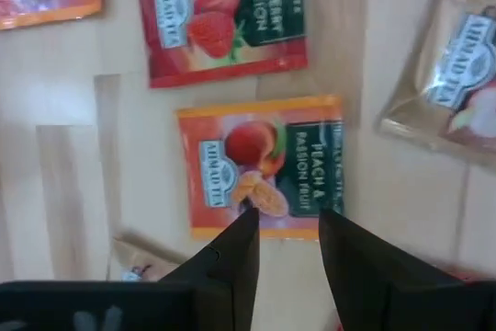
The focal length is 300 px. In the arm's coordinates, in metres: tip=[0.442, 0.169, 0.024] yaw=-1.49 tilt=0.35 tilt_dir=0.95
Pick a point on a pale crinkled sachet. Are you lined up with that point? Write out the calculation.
Pale crinkled sachet: at (480, 92)
Where the gripper would land: (300, 200)
Offset right in the image ≈ 0.067 m
Offset up in the image ≈ 0.046 m
Image right, in the arm's axes = (cos(yaw), sin(yaw)) = (cos(-1.49), sin(-1.49)) = (0.081, -0.997)
Image up, in the arm's axes = (-sin(yaw), cos(yaw)) = (0.997, 0.081)
Move = offset right × image right + offset up × image up = 0.067 × (0.081, -0.997) + 0.046 × (0.997, 0.081) = (0.051, -0.063) m
Target = tip + move = (0.442, 0.169) + (0.051, -0.063) = (0.493, 0.106) m
Distance to move = √(0.051² + (-0.063)²) = 0.081 m
Lined up (within 0.02 m)? 0.081 ≥ 0.02, so no
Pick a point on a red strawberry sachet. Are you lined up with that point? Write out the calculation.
Red strawberry sachet: at (226, 39)
Where the gripper would land: (300, 200)
Offset right in the image ≈ -0.033 m
Offset up in the image ≈ 0.071 m
Image right, in the arm's axes = (cos(yaw), sin(yaw)) = (cos(-1.49), sin(-1.49)) = (0.081, -0.997)
Image up, in the arm's axes = (-sin(yaw), cos(yaw)) = (0.997, 0.081)
Move = offset right × image right + offset up × image up = -0.033 × (0.081, -0.997) + 0.071 × (0.997, 0.081) = (0.068, 0.039) m
Target = tip + move = (0.442, 0.169) + (0.068, 0.039) = (0.510, 0.208) m
Distance to move = √(0.068² + 0.039²) = 0.078 m
Lined up (within 0.02 m)? 0.078 ≥ 0.02, so no
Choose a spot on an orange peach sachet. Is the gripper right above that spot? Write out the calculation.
Orange peach sachet: at (262, 165)
Where the gripper would land: (300, 200)
Offset right in the image ≈ -0.018 m
Offset up in the image ≈ 0.014 m
Image right, in the arm's axes = (cos(yaw), sin(yaw)) = (cos(-1.49), sin(-1.49)) = (0.081, -0.997)
Image up, in the arm's axes = (-sin(yaw), cos(yaw)) = (0.997, 0.081)
Move = offset right × image right + offset up × image up = -0.018 × (0.081, -0.997) + 0.014 × (0.997, 0.081) = (0.013, 0.019) m
Target = tip + move = (0.442, 0.169) + (0.013, 0.019) = (0.455, 0.188) m
Distance to move = √(0.013² + 0.019²) = 0.023 m
Lined up (within 0.02 m)? 0.023 ≥ 0.02, so no
